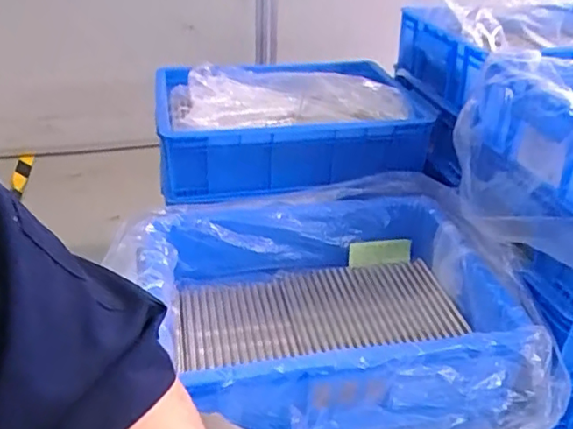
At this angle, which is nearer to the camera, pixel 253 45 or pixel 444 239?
pixel 444 239

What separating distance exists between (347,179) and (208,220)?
214 mm

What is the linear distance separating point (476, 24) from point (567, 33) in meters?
0.222

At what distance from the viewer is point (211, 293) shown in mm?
772

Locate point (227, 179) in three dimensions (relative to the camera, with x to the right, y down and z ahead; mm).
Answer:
(-87, -52, 846)

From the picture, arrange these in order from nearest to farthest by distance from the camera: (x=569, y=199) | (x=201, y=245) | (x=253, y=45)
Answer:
(x=569, y=199), (x=201, y=245), (x=253, y=45)

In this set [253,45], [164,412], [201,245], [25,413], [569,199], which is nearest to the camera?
[25,413]

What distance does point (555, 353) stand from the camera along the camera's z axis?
26.26 inches

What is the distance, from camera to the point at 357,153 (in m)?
0.853

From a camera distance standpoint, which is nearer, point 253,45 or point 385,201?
point 385,201

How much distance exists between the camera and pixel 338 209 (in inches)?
33.12

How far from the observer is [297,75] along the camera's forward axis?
3.295 ft

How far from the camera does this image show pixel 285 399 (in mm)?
594

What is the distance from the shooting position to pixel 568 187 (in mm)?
589

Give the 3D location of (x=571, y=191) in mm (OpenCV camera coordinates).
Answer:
(293, -24, 595)

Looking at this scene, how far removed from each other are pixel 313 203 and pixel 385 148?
13.5cm

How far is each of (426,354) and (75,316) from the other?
0.407 meters

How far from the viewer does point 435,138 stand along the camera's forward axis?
93.4 centimetres

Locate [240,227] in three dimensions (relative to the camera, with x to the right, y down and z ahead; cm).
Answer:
(-6.3, 1.7, 78.8)

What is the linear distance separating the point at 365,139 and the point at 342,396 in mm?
394

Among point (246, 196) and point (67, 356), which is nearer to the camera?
point (67, 356)

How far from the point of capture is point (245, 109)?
849mm

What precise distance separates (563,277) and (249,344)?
372 mm
